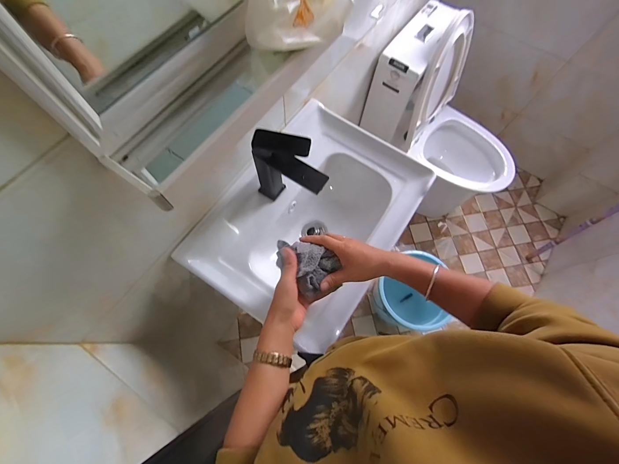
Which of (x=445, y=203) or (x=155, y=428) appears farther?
(x=445, y=203)

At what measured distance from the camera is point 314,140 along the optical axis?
0.726 m

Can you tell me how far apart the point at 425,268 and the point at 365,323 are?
99.3 centimetres

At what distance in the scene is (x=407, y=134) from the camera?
3.788 ft

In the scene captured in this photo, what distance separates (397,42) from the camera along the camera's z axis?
1074mm

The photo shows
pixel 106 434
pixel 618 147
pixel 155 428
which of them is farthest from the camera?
pixel 618 147

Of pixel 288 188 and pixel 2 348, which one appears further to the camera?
pixel 288 188

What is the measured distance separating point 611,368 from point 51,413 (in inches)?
20.18

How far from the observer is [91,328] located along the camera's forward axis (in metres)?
0.528

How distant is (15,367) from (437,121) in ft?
4.994

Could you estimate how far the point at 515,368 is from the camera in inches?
8.03

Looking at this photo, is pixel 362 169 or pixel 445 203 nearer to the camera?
pixel 362 169

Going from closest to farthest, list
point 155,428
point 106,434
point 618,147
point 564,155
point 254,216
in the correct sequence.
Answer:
point 106,434
point 155,428
point 254,216
point 618,147
point 564,155

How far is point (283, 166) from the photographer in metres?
0.527

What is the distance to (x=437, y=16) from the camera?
103.2 centimetres

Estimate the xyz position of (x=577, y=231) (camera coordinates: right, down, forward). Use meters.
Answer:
(1.151, -0.002, 1.252)

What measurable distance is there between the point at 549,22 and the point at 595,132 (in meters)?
0.532

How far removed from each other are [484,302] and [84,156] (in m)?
0.533

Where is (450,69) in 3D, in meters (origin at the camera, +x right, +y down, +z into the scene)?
(0.547, -0.631, 1.130)

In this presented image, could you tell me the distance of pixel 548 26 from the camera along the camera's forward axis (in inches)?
45.47

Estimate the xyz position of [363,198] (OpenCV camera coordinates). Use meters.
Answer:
(0.142, -0.089, 0.768)

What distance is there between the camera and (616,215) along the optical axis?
121.7 centimetres

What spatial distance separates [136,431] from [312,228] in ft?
1.708
